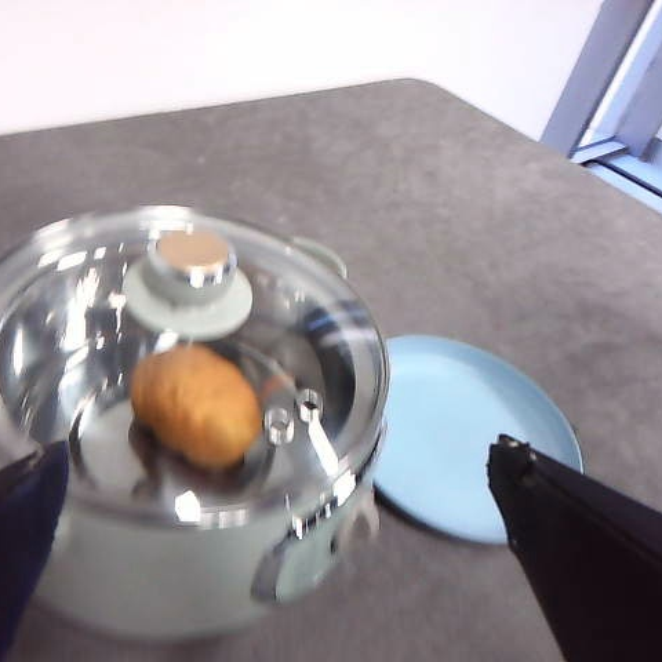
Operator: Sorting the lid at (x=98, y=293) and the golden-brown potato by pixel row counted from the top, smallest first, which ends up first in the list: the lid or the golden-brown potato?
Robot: the lid
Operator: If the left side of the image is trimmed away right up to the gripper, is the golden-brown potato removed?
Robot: yes
